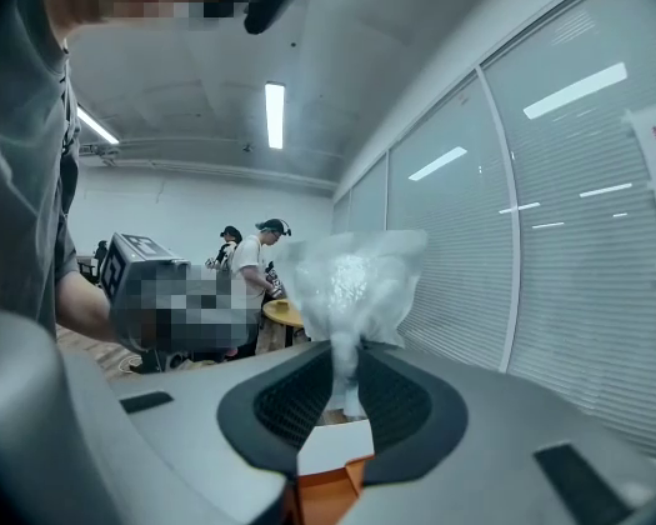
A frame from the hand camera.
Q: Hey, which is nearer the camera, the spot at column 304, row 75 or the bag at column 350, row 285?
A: the bag at column 350, row 285
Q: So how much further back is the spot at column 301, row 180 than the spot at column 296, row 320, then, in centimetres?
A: 181 cm
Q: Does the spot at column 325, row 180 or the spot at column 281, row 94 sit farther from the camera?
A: the spot at column 325, row 180
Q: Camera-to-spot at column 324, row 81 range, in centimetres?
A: 192 cm
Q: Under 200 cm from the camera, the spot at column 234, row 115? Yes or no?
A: no
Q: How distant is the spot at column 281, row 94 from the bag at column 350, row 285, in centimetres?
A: 227 cm
